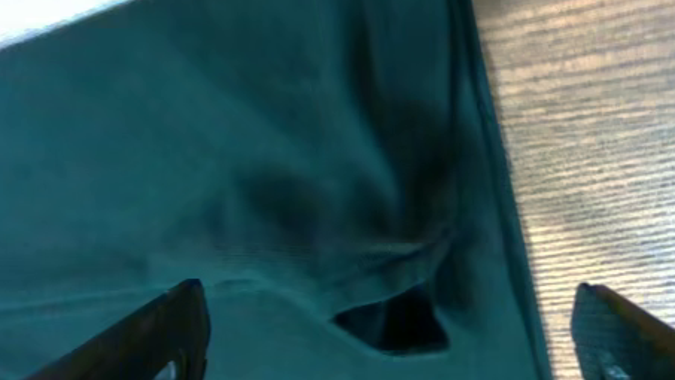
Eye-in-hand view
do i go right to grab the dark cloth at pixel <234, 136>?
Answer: no
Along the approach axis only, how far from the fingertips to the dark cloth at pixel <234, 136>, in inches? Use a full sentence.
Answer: The fingertips would draw even with the dark cloth at pixel <234, 136> after a forward move of 2.9 in.
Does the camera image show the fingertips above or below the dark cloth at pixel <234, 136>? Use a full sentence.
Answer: In the camera image, the fingertips are below the dark cloth at pixel <234, 136>.
